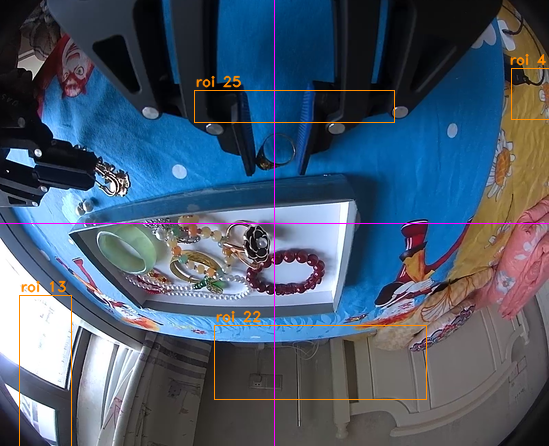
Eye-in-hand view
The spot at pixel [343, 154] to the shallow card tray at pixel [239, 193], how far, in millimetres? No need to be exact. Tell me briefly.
Looks like 75 mm.

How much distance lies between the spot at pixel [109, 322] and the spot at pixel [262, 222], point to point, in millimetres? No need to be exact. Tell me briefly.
Estimated: 672 mm.

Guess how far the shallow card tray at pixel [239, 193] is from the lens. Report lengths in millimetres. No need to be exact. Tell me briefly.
Looks like 138 mm.

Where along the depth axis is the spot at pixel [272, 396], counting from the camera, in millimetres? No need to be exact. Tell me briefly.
Its depth is about 798 mm.

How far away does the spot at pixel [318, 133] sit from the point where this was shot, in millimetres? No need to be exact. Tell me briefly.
Maybe 85 mm.

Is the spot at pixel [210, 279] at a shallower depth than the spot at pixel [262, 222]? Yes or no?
no

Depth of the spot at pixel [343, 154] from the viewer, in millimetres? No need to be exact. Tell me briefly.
The camera is 133 mm from the spot at pixel [343, 154].

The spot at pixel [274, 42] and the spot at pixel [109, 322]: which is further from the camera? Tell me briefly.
I think the spot at pixel [109, 322].

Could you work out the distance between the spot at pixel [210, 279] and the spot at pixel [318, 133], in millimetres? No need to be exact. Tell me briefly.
Estimated: 188 mm.

